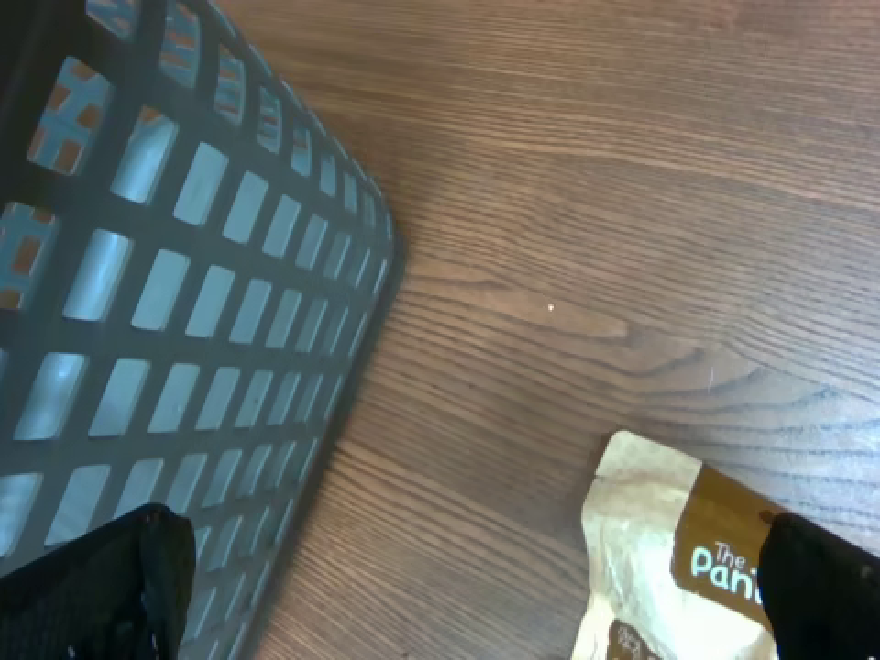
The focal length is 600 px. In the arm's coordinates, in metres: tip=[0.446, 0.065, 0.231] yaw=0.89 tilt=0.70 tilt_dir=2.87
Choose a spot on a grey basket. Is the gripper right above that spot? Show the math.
Grey basket: pixel (145, 263)
Where the gripper would land: (605, 474)
Gap right in the picture ≈ -0.115 m
Gap up in the picture ≈ 0.068 m
Picture right, in the arm's axes = (cos(yaw), sin(yaw)) = (cos(0.89), sin(0.89)) = (0.629, 0.777)
Picture up, in the arm's axes = (-sin(yaw), cos(yaw)) = (-0.777, 0.629)
Move = gap right × picture right + gap up × picture up = -0.115 × (0.629, 0.777) + 0.068 × (-0.777, 0.629) = (-0.125, -0.047) m
New position = tip + move = (0.446, 0.065) + (-0.125, -0.047) = (0.321, 0.018) m
Distance to move = √((-0.125)² + (-0.047)²) = 0.134 m
Lined up (within 0.02 m)? 0.134 ≥ 0.02, so no
